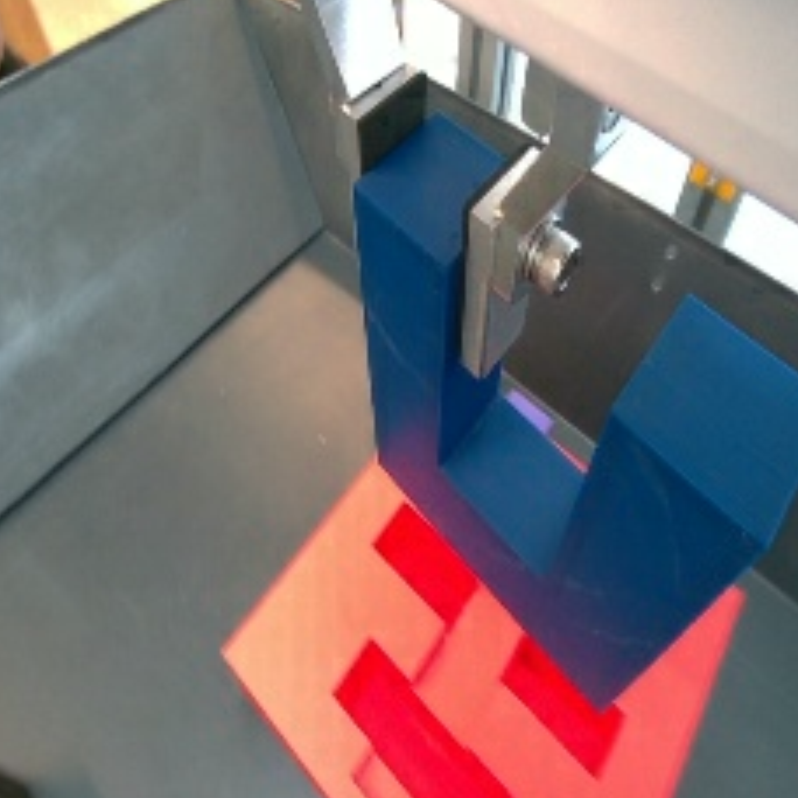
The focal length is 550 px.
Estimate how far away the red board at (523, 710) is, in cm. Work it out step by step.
Physical span ≈ 25.3 cm
Edge pixels: (251, 617), (681, 765)
Span in pixels = √((681 - 251)² + (765 - 617)²) = 455 px
Distance = focal length × physical span / span in pixels = 550 × 25.3 / 455 = 30.6 cm
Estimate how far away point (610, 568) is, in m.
0.134
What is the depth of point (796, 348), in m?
0.336
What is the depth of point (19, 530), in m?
0.419
